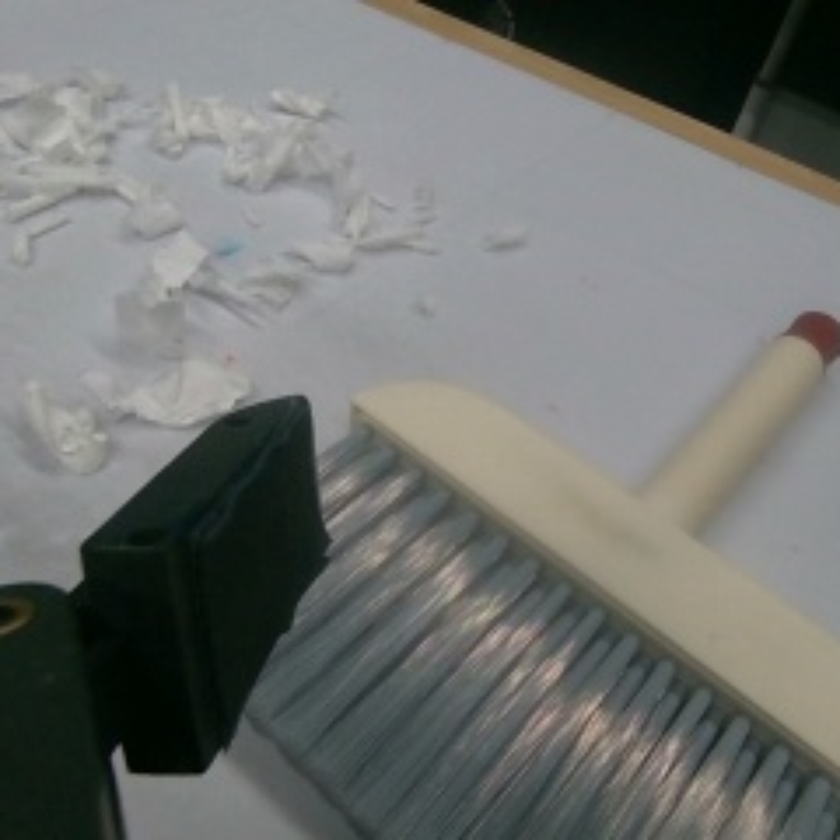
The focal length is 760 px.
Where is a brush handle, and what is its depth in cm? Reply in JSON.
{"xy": [698, 477], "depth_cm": 24.1}
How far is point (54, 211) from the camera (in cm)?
26.4
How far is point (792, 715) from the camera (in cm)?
16.4
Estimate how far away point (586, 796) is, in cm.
15.1
